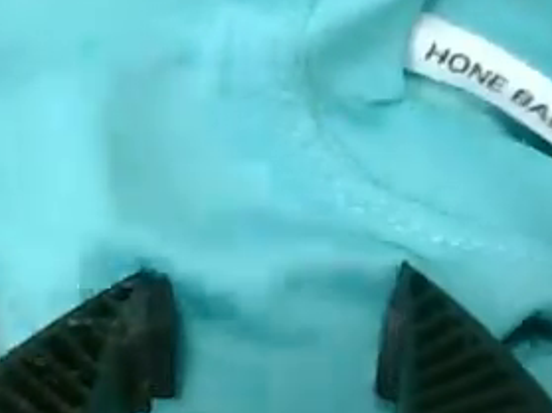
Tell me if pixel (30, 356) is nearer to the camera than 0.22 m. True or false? true
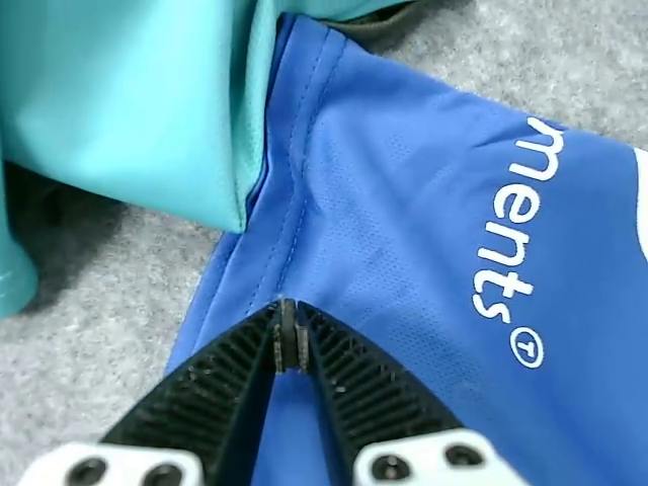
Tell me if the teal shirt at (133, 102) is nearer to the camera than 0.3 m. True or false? true
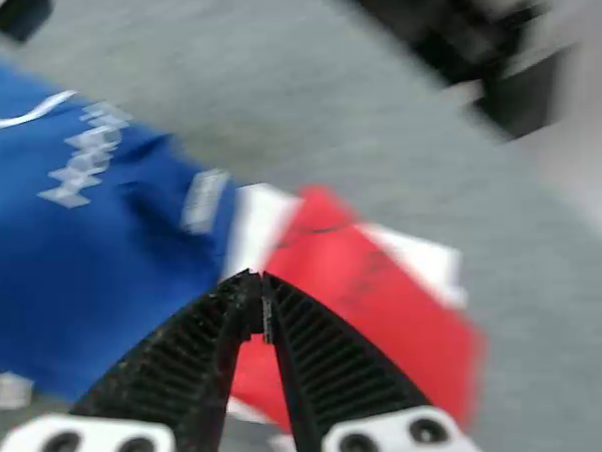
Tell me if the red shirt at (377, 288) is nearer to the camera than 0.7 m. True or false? true
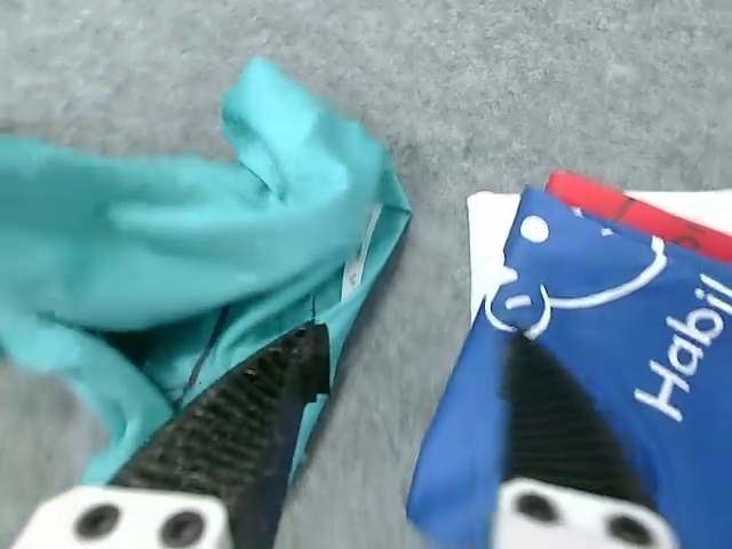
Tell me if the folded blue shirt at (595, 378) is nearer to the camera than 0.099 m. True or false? false
